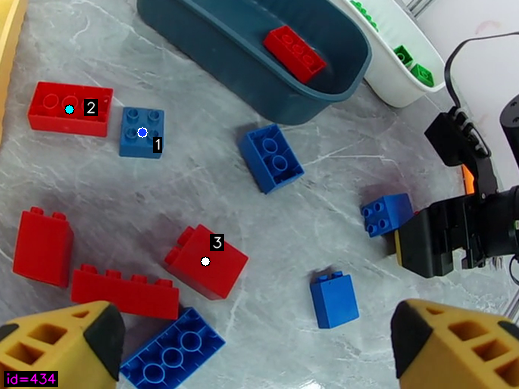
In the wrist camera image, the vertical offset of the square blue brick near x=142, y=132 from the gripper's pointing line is 6mm up.
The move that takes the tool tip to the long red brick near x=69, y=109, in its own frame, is 136mm left, 31mm up and 132mm forward.
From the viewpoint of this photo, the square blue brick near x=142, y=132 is 215mm away.
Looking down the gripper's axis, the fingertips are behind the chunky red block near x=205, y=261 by 80mm.
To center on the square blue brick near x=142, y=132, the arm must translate left.
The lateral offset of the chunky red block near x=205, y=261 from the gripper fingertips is 34mm left.
